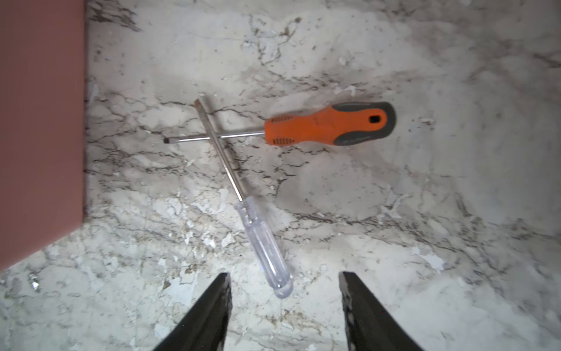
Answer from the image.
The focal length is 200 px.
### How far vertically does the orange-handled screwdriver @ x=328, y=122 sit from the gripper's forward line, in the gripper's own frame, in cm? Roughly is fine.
up by 6 centimeters

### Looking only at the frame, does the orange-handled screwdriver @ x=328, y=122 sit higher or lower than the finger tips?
higher

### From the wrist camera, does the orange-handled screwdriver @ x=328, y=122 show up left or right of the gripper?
right

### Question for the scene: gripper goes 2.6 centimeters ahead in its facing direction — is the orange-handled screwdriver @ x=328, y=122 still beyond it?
yes

